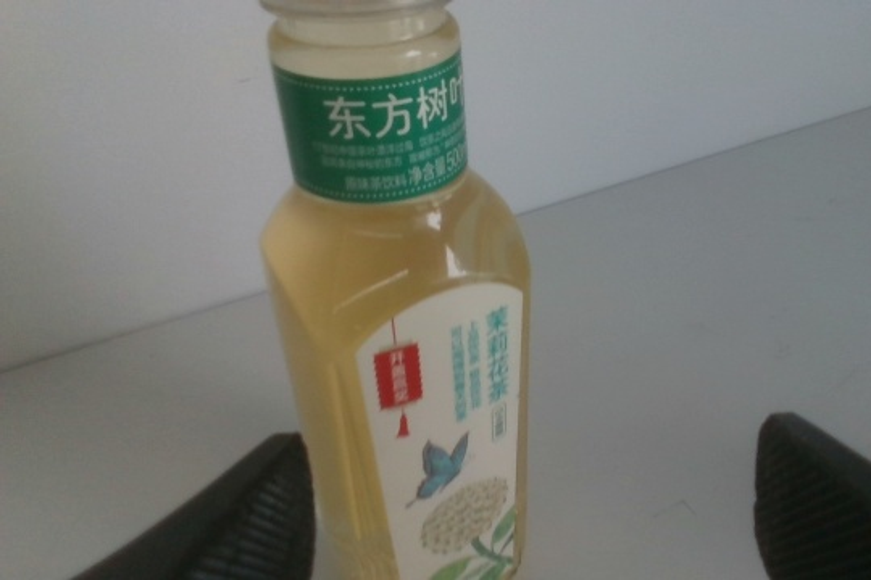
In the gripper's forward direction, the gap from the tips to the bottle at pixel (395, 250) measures 5 cm.
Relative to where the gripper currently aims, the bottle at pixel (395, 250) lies 3 cm to the left and 2 cm up.
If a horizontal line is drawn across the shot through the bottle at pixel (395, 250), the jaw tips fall below it.
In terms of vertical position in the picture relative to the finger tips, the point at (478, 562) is further down.
